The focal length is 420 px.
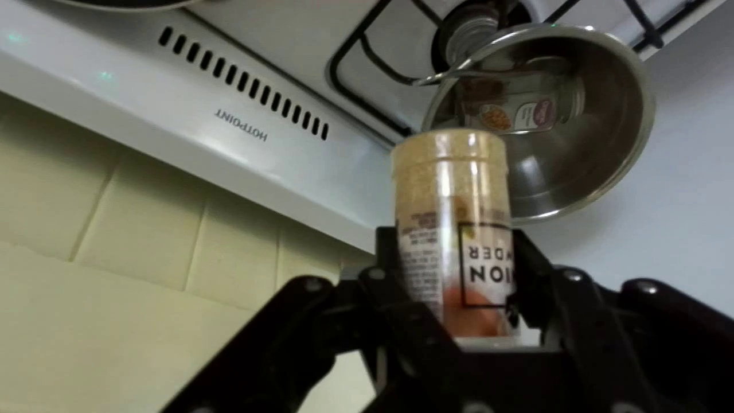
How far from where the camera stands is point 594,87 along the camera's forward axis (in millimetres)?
354

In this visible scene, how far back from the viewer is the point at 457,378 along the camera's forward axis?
7.6 centimetres

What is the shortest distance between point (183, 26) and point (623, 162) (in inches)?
14.73

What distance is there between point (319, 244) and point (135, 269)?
19.2 cm

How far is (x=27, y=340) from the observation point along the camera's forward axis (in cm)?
24.1

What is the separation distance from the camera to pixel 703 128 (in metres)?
0.48

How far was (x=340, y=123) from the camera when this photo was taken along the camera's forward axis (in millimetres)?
423

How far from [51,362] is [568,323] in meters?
0.28

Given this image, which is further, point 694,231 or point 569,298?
point 694,231

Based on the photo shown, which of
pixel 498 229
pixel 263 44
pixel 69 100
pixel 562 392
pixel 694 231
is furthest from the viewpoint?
pixel 694 231

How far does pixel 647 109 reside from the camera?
31.5 cm

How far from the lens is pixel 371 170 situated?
43.1cm

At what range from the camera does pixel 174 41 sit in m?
0.33

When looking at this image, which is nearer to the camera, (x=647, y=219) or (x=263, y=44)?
(x=263, y=44)

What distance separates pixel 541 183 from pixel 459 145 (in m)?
0.28

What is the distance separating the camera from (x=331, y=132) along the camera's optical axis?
41.1cm

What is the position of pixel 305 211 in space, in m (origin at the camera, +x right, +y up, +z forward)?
(-0.059, -0.004, 0.385)

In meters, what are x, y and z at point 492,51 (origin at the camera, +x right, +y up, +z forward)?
(0.085, 0.109, 0.292)

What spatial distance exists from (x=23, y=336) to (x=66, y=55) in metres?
0.18

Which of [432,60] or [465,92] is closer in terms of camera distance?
[465,92]

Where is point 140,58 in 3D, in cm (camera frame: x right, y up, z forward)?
(-16.9, 11.0, 31.1)

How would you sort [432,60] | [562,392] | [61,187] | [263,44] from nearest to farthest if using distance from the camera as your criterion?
[562,392] → [61,187] → [263,44] → [432,60]
